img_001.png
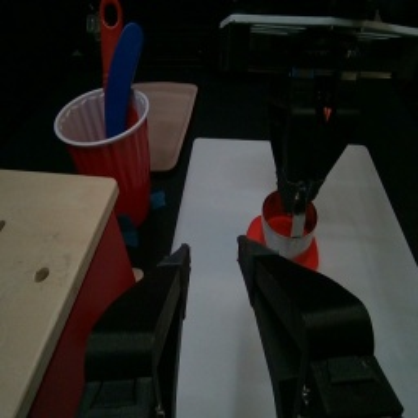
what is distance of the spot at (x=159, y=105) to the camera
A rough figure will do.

The spot at (x=159, y=105) sits about 0.48 metres away.

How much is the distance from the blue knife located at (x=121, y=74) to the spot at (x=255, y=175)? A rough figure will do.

roughly 0.19 metres

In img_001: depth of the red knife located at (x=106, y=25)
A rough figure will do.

Maybe 0.27 metres.

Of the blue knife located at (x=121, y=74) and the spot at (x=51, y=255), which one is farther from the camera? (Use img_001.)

The blue knife located at (x=121, y=74).

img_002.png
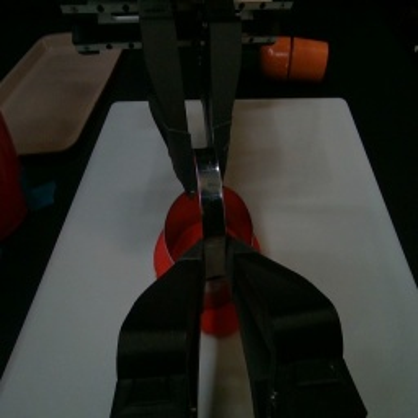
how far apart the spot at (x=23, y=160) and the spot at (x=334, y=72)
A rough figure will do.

The distance is about 0.35 metres.

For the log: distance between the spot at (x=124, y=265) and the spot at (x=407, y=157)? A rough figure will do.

Around 0.25 metres, point to point.

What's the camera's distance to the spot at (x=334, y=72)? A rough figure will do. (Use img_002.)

It's 0.30 metres away.

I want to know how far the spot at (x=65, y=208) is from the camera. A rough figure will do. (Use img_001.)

Around 0.19 metres.

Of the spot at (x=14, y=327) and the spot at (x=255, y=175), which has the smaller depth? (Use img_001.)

The spot at (x=14, y=327) is closer to the camera.

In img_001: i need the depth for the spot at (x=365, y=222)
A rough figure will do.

Depth: 0.30 metres.

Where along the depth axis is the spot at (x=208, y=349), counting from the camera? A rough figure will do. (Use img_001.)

The spot at (x=208, y=349) sits about 0.23 metres away.

